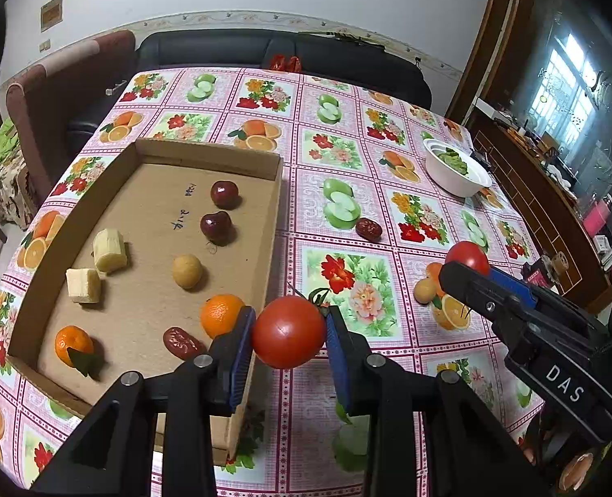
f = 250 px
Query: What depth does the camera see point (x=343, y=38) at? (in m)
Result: 1.134 meters
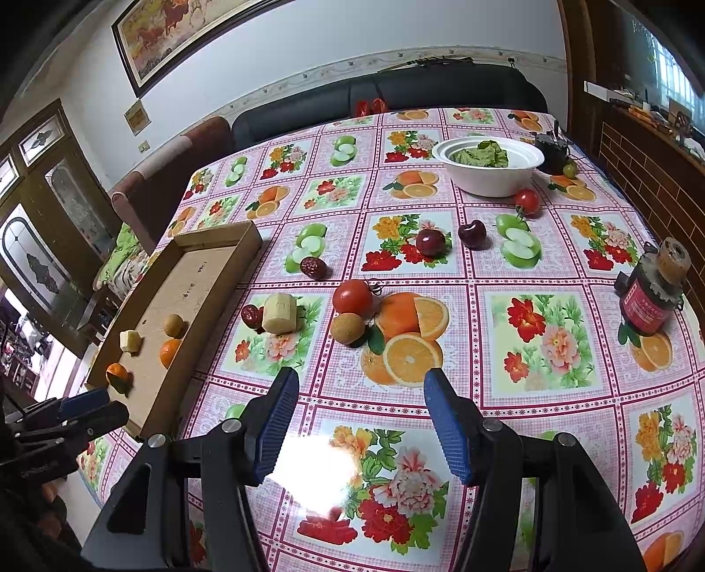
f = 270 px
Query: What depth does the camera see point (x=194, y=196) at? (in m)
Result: 0.516 meters
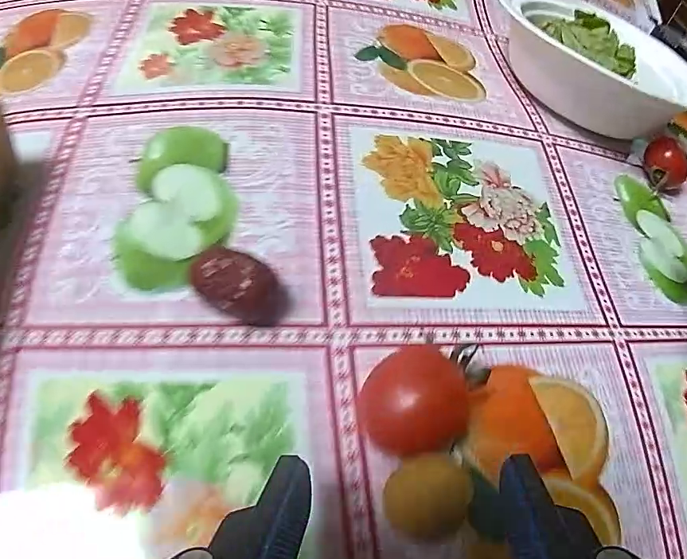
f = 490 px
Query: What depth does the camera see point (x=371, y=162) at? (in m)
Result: 0.220 meters
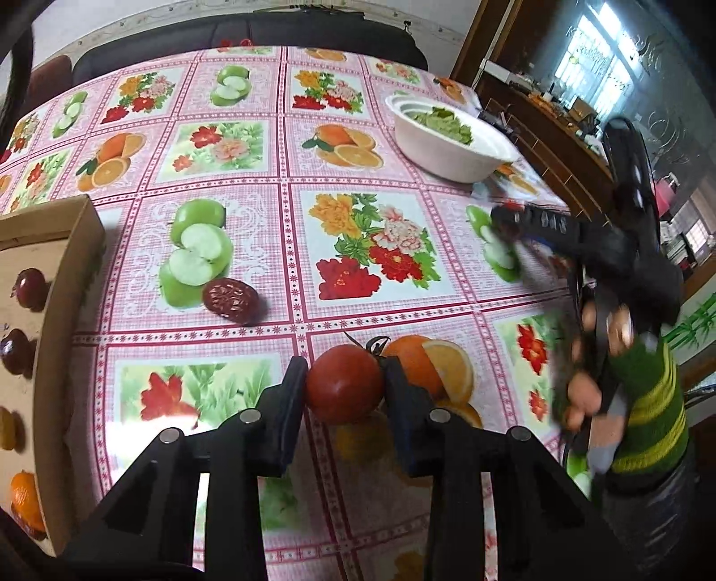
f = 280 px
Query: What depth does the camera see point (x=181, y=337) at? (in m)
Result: 0.131 meters
